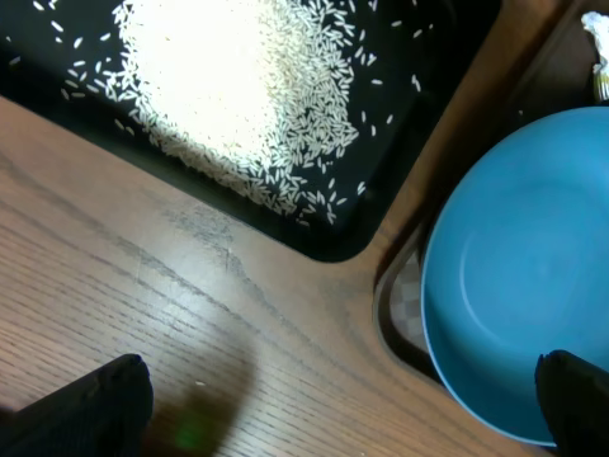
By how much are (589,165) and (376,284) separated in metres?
0.16

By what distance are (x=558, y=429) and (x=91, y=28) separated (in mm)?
281

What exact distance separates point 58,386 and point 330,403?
0.17 m

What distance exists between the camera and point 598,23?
239 mm

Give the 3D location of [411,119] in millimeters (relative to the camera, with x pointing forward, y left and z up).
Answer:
(251, -67, 67)

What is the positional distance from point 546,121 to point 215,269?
8.52 inches

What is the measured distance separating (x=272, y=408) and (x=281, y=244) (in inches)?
4.61

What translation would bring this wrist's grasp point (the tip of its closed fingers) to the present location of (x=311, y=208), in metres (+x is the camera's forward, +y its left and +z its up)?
(0.163, 0.003, 0.046)

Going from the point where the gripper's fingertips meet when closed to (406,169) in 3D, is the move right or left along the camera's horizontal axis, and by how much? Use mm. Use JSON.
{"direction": "right", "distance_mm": 54}

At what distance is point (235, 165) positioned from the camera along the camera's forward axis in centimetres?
25.3

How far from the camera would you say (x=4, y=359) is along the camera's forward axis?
0.880 ft

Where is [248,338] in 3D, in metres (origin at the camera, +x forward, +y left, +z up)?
(0.272, 0.036, -0.071)

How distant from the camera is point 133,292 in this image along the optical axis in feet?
0.87

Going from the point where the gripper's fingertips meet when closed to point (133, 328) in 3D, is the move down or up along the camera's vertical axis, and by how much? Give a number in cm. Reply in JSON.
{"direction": "down", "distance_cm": 2.9}

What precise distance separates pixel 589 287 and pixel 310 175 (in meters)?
0.21

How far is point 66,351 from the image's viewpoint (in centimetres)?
26.9

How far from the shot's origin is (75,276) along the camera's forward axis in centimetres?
26.3

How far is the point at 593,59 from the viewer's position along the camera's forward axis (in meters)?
0.25

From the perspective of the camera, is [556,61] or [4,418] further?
[4,418]

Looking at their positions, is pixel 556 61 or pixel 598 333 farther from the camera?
pixel 598 333

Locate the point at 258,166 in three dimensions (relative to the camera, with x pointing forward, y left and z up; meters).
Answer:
(0.254, 0.027, 0.037)

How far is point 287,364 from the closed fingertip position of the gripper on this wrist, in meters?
0.19

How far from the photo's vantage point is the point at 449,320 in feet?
0.86

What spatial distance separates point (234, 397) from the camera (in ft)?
0.91

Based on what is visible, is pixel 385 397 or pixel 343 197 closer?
pixel 343 197
